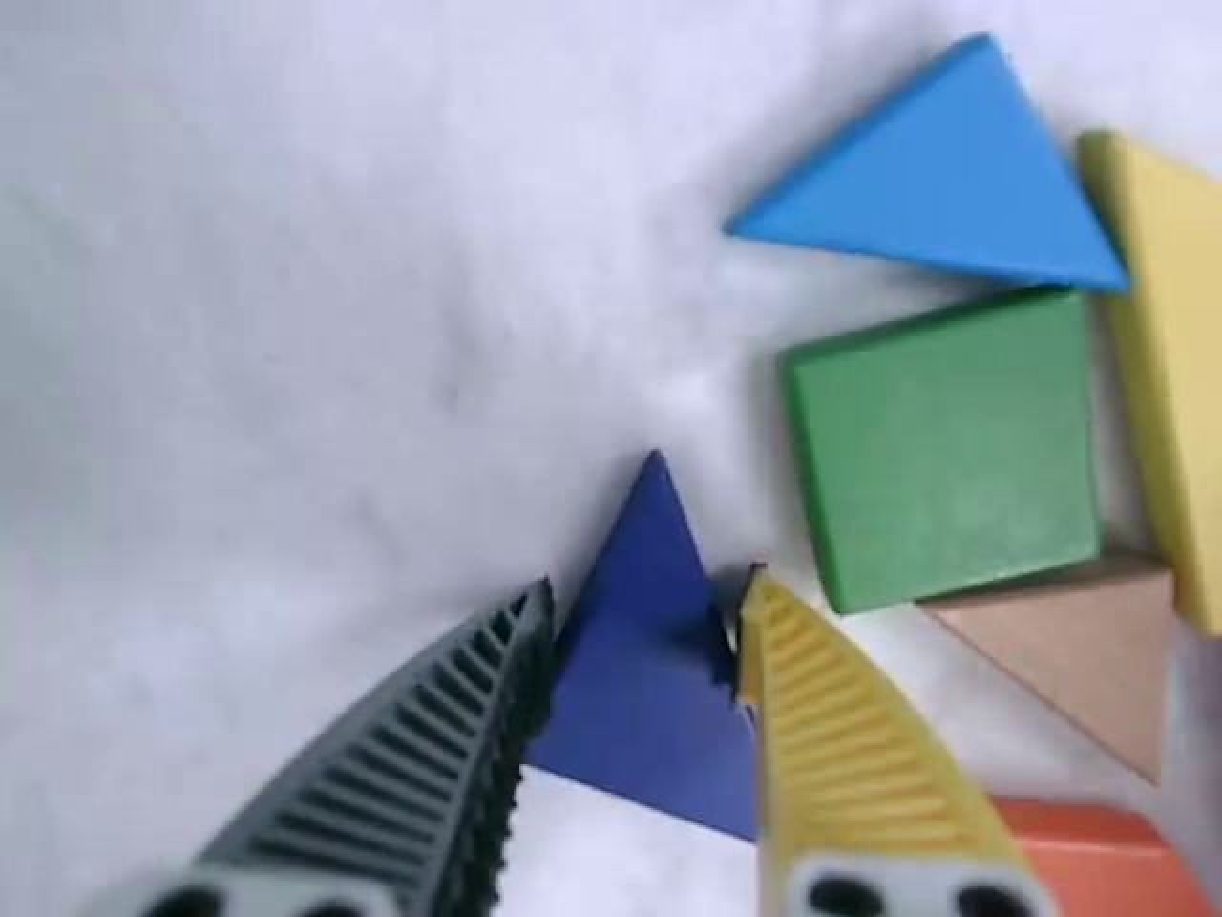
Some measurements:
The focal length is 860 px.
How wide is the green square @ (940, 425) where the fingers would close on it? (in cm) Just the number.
3.4
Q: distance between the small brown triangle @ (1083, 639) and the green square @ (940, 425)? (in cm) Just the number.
3.7
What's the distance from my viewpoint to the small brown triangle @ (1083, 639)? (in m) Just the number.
0.113
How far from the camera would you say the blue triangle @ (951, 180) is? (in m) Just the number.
0.094
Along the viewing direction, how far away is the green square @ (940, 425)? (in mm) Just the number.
103
